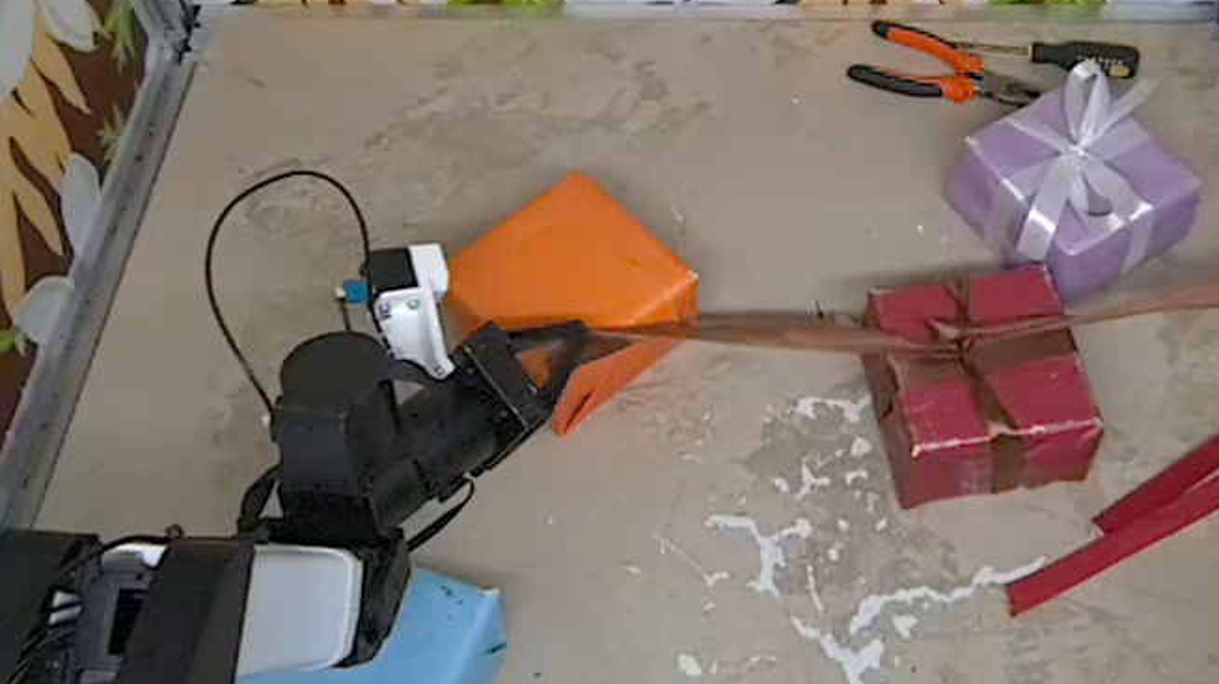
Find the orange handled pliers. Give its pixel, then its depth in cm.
(972, 81), 116.0 cm
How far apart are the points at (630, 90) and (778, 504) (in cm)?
40.2
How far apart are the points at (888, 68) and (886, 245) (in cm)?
18.2
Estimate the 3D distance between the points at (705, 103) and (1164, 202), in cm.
38.9
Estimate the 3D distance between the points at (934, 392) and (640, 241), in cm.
23.8
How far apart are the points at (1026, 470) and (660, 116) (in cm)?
43.9
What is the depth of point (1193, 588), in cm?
90.8
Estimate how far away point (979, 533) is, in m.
0.927
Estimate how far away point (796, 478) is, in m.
0.951
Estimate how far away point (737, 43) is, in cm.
121.7
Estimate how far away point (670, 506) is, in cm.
93.8
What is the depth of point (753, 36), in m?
1.224
